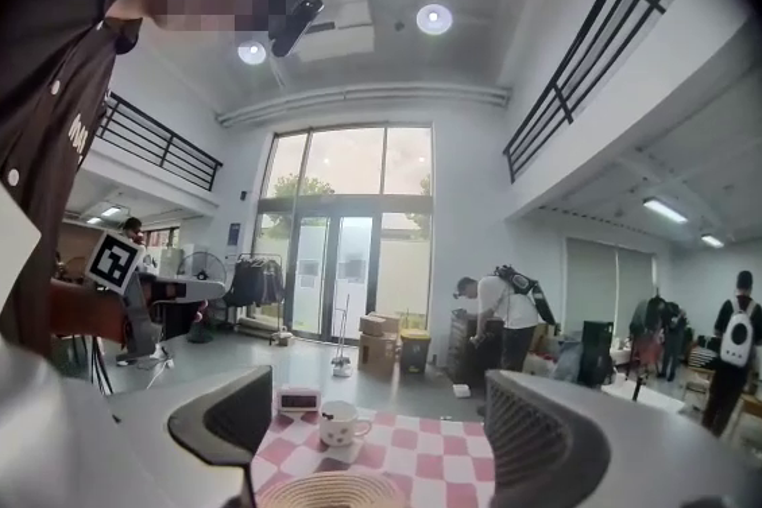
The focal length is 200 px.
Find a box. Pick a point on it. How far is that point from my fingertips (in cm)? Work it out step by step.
Where the fingertips would meet: at (357, 370), depth ~ 10.7 cm
Box: at (375, 349), depth ~ 251.0 cm
Ahead = object depth - fingertip depth = 251.0 - 10.7 = 240.3 cm
Right of the fingertips ~ 8.1 cm
Down from the fingertips ~ 90.9 cm
Distance = sqrt(ahead**2 + right**2 + down**2) = sqrt(240.3**2 + 8.1**2 + 90.9**2) = 257.0 cm
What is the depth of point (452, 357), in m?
2.38
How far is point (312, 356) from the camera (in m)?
2.84
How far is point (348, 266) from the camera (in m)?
3.57
